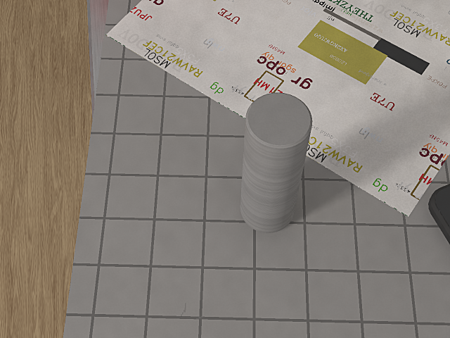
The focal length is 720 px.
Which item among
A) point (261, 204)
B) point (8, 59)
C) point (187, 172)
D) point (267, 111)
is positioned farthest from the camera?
point (8, 59)

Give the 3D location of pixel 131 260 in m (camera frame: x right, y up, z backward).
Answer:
(-0.048, -0.047, -0.371)

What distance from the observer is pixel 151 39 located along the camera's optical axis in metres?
0.442

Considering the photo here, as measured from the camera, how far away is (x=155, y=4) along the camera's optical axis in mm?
456

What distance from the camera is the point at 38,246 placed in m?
1.325

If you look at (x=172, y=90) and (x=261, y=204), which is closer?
(x=261, y=204)

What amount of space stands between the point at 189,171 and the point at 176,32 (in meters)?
0.099

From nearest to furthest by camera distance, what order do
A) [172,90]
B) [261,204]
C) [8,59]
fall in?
1. [261,204]
2. [172,90]
3. [8,59]

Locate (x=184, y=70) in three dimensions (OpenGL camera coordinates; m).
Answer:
(-0.024, 0.058, -0.431)

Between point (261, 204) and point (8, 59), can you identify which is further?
point (8, 59)

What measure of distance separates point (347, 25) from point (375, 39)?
0.019 meters

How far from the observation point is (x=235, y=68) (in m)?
0.432

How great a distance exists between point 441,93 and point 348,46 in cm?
6.2

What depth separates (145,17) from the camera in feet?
1.481

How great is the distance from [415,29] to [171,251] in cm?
20.8

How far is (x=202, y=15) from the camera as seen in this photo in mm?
453

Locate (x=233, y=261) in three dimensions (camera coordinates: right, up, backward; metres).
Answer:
(0.004, -0.047, -0.371)

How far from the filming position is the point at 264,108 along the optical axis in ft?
1.029

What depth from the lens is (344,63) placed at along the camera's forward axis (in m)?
0.435

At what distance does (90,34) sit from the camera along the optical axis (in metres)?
0.445

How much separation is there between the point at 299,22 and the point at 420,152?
0.113m

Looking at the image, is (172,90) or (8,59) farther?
(8,59)

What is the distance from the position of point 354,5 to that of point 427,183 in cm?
13.0
